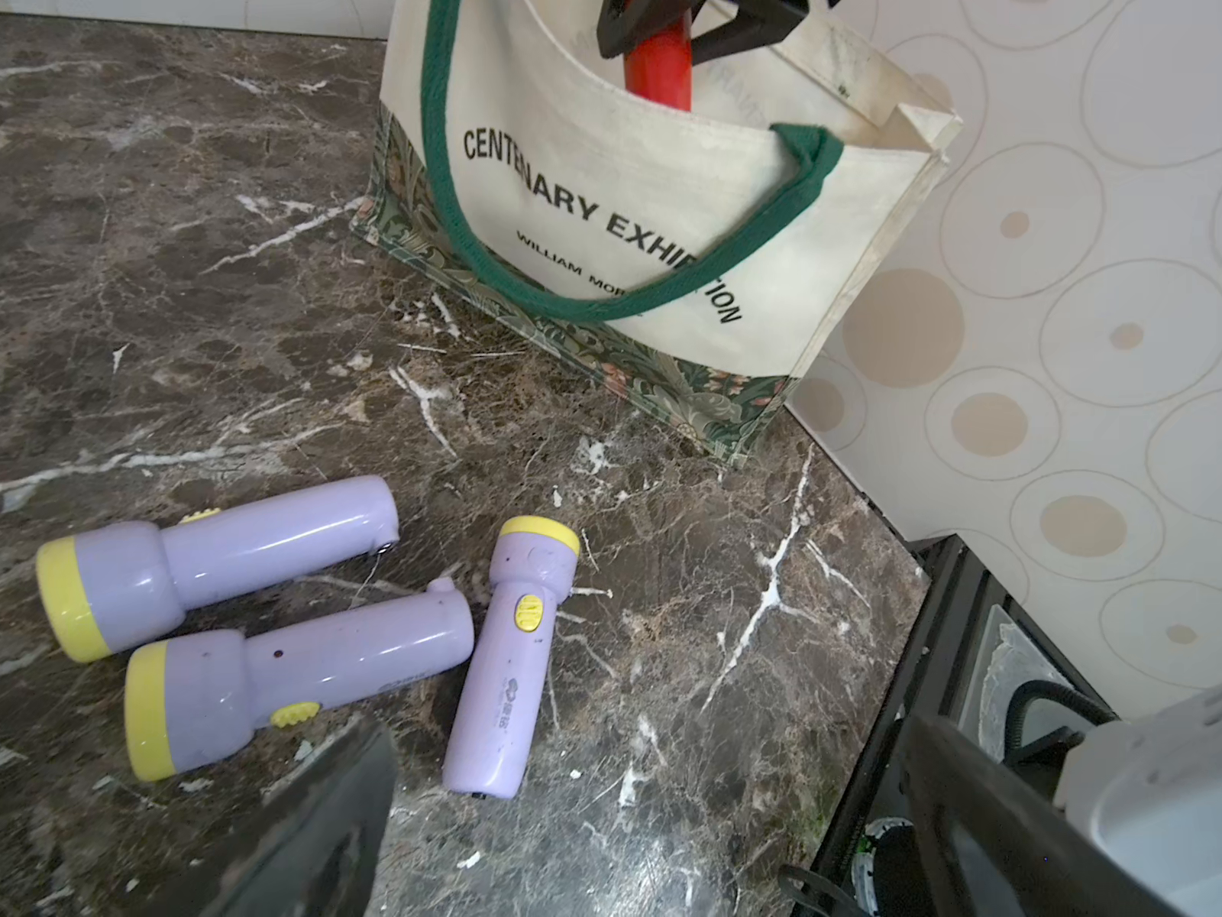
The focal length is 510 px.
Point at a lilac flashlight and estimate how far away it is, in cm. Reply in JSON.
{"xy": [535, 558], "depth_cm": 26.3}
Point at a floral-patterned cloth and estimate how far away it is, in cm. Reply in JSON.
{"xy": [718, 406], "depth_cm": 39.2}
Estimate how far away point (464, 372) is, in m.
0.35
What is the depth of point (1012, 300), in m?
0.41
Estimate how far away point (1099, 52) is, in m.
0.33
